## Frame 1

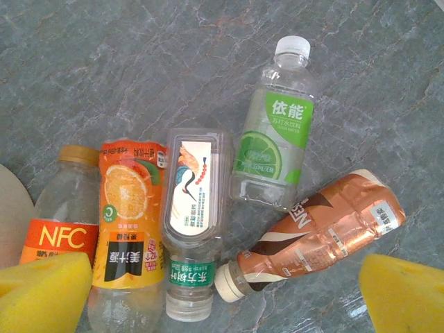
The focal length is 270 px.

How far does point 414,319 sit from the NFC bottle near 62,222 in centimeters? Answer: approx. 25.4 cm
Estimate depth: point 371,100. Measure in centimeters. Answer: approx. 27.9 cm
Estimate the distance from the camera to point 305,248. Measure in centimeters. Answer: approx. 21.2 cm
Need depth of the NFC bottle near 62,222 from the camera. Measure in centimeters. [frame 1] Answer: approx. 23.6 cm
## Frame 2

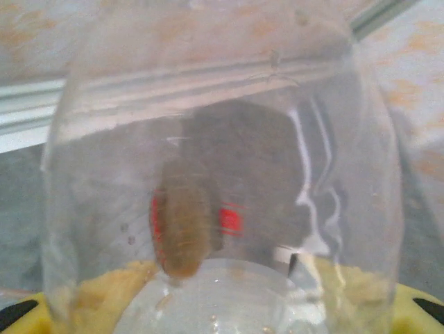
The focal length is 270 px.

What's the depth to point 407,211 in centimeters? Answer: approx. 48.5 cm
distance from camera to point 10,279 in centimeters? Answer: approx. 20.1 cm
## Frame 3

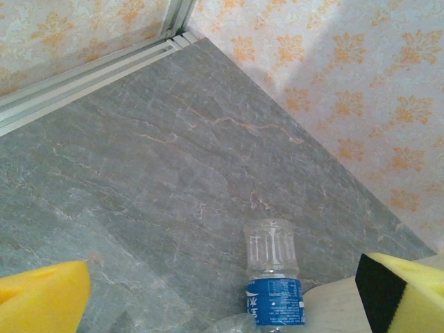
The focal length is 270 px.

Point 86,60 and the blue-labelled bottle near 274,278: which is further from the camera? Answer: point 86,60
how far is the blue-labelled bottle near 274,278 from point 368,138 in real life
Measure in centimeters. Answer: approx. 33.6 cm
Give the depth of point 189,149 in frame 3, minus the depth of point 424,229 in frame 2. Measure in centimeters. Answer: -9.5 cm
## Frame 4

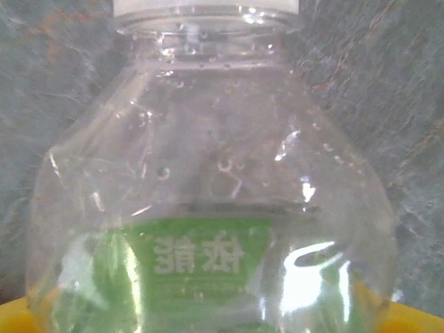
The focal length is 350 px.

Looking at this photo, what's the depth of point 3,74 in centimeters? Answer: approx. 20.2 cm
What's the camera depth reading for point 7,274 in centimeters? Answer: approx. 20.7 cm
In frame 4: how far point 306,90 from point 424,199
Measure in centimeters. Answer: approx. 8.8 cm
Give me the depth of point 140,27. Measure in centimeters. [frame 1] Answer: approx. 31.7 cm
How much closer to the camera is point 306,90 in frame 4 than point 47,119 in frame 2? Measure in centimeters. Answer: 5.5 cm
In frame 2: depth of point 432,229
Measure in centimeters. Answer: approx. 51.5 cm
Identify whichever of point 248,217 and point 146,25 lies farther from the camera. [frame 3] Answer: point 146,25
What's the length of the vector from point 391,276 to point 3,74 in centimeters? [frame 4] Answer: approx. 25.2 cm
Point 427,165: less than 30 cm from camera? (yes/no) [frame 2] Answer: no
